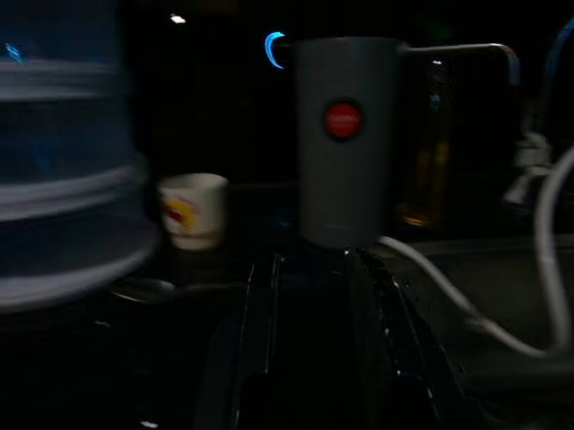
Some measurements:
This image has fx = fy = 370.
Judge whether the grey jug located at (345, 134) lies more than 1000 mm away from the camera.
no
Judge whether the white paper cup located at (193, 209) lies more than 200 mm away from the camera.
yes
Judge whether the point at (439, 256) lies more than 200 mm away from the camera.
yes
Judge whether the point at (343, 184) lies more than 700 mm away from the camera.
no
Judge whether the point at (204, 223) lies more than 300 mm away from the camera.
yes
